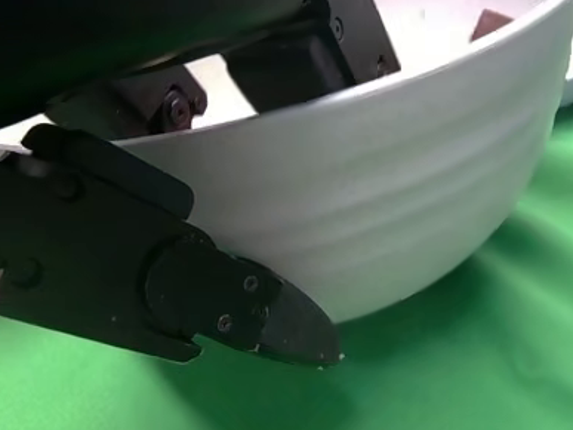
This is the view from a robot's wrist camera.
Operator: What depth would a depth sensor at the camera report for the spot at pixel (245,396)? Round it.
Robot: 18 centimetres
Operator: Tell me the distance from the viewpoint to the spot at pixel (513,303). Round it.
Robot: 18 centimetres
Operator: What depth would a depth sensor at the camera report for the spot at pixel (86,402)? Round it.
Robot: 20 centimetres
Operator: Please compare the spot at pixel (19,338) and the spot at pixel (406,316) and say which is nearer to the camera.
Robot: the spot at pixel (406,316)
Operator: If I'm looking through this camera, how far away is the spot at pixel (178,389)? Round it.
Robot: 19 centimetres
